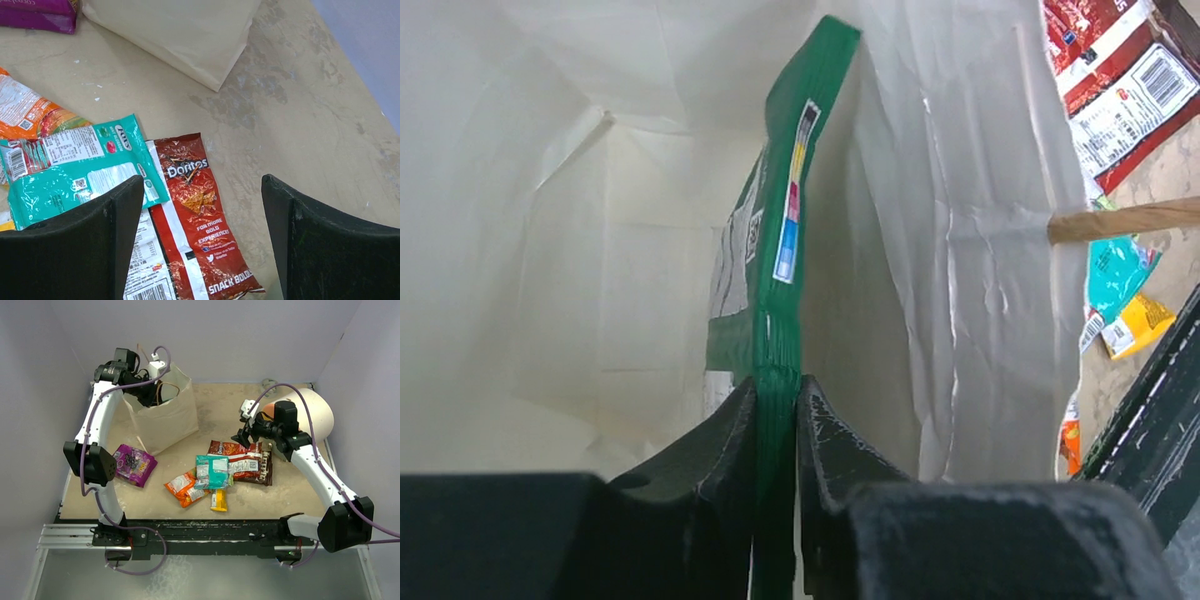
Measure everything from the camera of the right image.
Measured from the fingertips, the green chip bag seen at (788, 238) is 4.5cm away.
